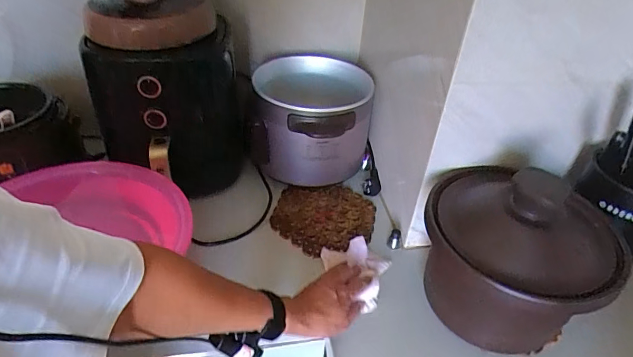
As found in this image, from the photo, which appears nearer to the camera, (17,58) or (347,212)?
(347,212)

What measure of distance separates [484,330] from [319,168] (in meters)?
0.415

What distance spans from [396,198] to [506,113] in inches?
12.01

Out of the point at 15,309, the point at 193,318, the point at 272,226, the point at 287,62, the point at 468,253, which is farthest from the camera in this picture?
the point at 287,62

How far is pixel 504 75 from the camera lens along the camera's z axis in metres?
0.549

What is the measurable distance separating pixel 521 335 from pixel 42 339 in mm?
559

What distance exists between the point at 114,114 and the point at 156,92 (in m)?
0.158

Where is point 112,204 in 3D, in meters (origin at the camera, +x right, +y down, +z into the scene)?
(-0.362, 0.045, 0.733)

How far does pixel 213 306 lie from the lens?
460mm

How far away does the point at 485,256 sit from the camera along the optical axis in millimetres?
509

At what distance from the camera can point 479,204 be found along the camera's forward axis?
559 millimetres

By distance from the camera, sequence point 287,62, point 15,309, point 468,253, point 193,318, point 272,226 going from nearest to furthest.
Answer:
point 15,309 < point 193,318 < point 468,253 < point 272,226 < point 287,62

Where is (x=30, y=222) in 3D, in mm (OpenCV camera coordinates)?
(-178, 27, 258)

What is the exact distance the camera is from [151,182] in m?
0.716

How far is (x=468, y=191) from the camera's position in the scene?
598 mm

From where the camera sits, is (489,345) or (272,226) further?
(272,226)

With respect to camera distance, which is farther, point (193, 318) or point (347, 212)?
point (347, 212)

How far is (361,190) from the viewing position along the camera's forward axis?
87.2 cm

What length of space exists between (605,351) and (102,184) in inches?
37.62

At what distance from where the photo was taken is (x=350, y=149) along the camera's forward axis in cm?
81.6

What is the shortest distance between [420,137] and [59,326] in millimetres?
656

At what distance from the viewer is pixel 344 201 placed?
85.6cm

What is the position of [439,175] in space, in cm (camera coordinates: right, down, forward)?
(19.8, -0.5, 66.5)
